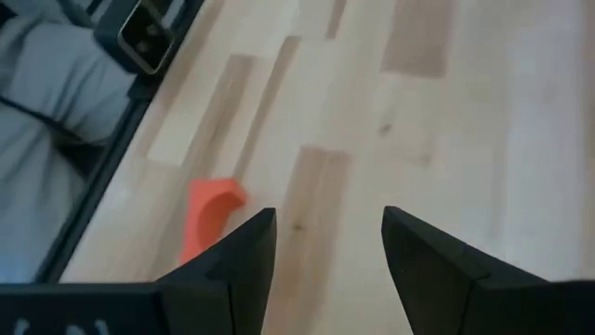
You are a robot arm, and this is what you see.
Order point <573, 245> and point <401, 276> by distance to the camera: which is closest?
Point <401, 276>
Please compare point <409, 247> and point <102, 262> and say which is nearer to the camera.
Point <409, 247>
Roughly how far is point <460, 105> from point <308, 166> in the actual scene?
11.9 cm
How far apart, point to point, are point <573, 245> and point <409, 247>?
15.5 cm
